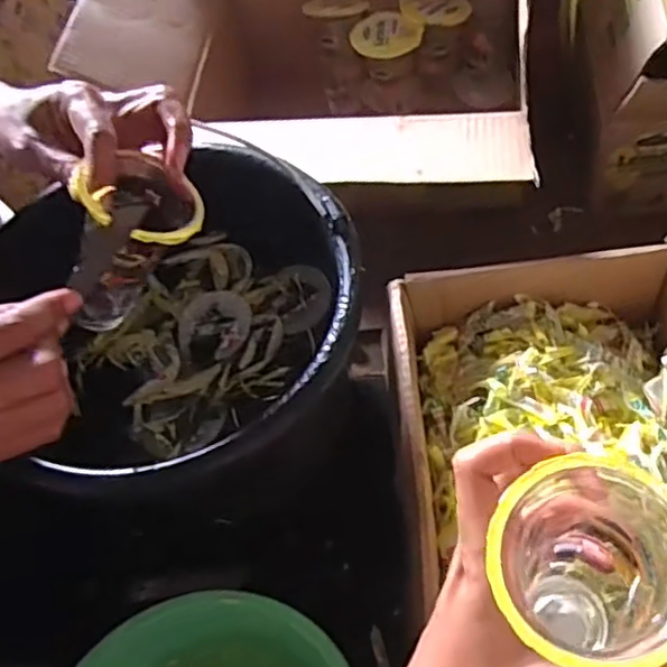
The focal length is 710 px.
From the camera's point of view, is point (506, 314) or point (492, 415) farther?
point (506, 314)

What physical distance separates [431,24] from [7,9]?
1.333 meters

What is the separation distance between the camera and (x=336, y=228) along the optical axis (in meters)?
0.506

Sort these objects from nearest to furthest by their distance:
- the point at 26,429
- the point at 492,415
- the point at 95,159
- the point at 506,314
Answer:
the point at 26,429 → the point at 95,159 → the point at 492,415 → the point at 506,314

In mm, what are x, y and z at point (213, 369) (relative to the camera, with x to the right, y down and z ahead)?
(-88, 28, 566)

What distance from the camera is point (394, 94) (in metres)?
0.818

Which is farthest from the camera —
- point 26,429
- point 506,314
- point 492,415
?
point 506,314

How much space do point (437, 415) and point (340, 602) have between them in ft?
0.602

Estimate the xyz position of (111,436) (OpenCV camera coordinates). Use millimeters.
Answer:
(-158, 76, 550)

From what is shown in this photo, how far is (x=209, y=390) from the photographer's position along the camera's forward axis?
1.834ft

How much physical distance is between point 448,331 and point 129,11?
1.526 feet

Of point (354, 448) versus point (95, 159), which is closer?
point (95, 159)

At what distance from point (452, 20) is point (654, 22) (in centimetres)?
24.3

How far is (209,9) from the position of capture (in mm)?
847

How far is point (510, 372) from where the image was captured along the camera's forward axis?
1.827 feet

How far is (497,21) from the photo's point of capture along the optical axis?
2.566 ft

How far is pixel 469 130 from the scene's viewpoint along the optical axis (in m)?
0.648

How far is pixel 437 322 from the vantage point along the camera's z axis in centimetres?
61.7

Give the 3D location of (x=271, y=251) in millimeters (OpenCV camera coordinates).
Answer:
(-48, -67, 610)

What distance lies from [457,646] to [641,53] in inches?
20.91

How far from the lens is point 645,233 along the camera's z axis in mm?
722

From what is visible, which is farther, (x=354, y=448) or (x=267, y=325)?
(x=354, y=448)

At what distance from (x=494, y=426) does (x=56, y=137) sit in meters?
0.349
